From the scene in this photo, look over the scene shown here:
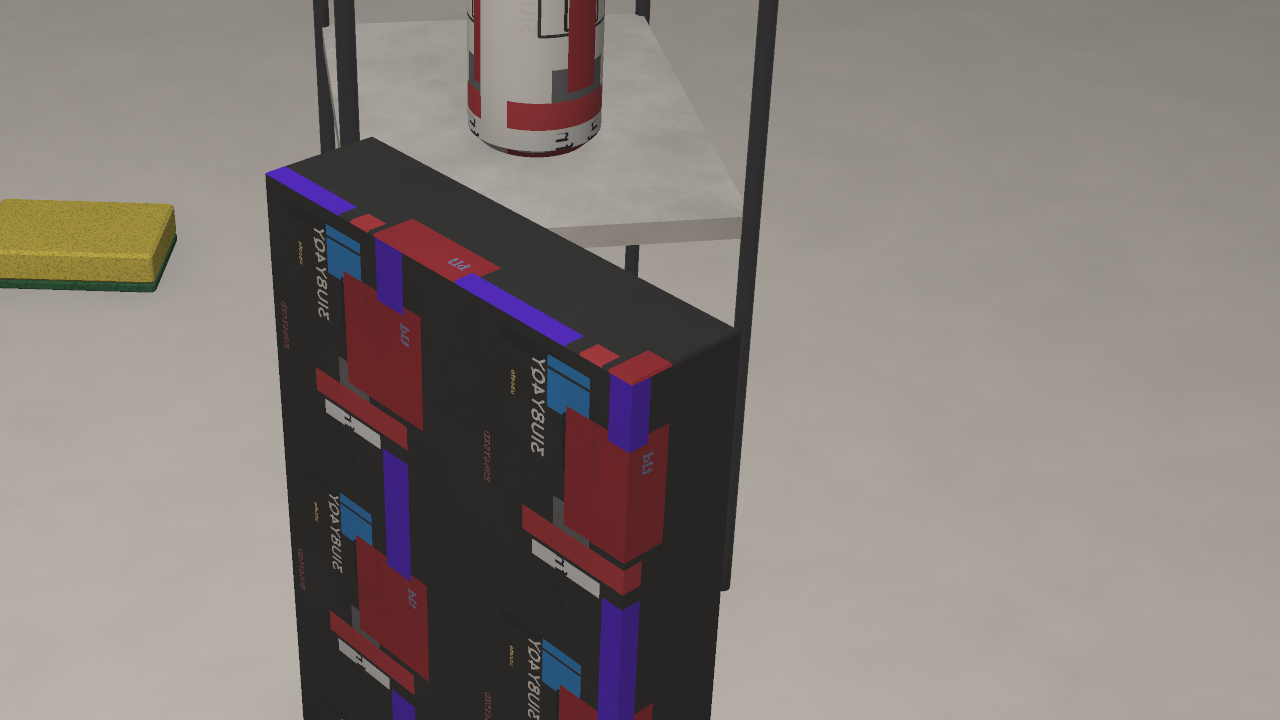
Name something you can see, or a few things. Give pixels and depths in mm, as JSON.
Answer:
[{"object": "sponge", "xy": [85, 245], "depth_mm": 1171}]

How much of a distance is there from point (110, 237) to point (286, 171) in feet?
1.686

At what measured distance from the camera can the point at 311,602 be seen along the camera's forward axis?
0.803m

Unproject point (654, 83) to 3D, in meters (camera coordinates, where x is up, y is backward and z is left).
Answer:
(0.141, -0.965, -0.007)

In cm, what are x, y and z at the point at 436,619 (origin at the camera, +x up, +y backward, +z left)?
(-10.0, -73.1, 7.9)

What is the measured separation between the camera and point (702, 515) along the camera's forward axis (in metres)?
0.650

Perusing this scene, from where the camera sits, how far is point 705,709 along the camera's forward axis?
0.705 meters

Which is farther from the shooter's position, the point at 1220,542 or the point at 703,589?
the point at 1220,542

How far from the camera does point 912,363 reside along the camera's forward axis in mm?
1143

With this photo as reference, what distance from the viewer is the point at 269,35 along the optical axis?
1540 millimetres

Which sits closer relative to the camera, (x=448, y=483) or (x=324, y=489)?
(x=448, y=483)

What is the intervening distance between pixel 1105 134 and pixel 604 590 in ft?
2.998

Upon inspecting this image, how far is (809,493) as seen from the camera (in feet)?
3.357

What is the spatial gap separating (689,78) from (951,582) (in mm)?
645

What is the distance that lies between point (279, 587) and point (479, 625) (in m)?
0.257

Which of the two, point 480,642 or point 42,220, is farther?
point 42,220

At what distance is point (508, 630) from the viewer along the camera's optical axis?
0.695m

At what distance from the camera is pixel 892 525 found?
100.2 cm
